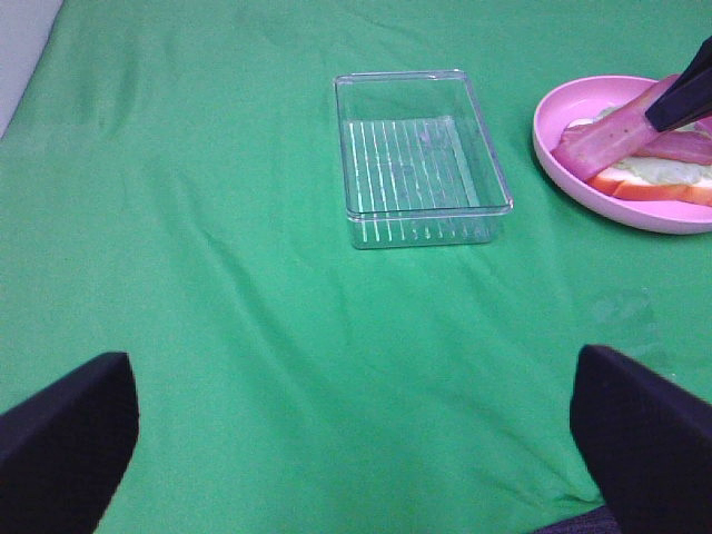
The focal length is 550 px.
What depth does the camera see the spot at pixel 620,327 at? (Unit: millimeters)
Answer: roughly 421 mm
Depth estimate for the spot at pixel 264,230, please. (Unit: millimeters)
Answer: roughly 475 mm
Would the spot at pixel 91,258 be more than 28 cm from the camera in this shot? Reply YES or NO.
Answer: YES
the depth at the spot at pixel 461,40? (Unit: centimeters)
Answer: roughly 67.8 cm
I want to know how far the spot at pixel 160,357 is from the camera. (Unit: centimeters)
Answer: roughly 39.6 cm
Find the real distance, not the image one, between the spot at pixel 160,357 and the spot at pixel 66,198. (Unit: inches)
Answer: roughly 7.7 in
